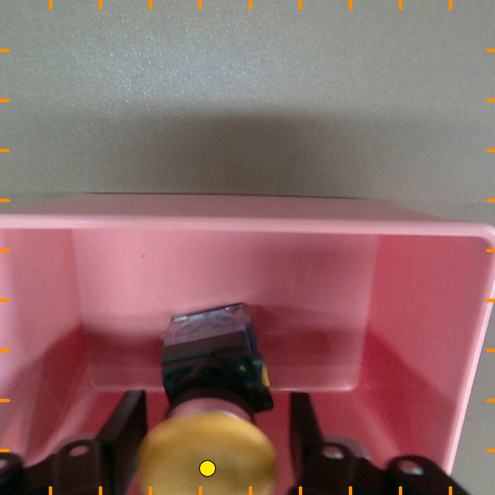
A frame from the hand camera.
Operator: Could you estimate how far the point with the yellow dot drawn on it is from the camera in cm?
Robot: 11.5 centimetres
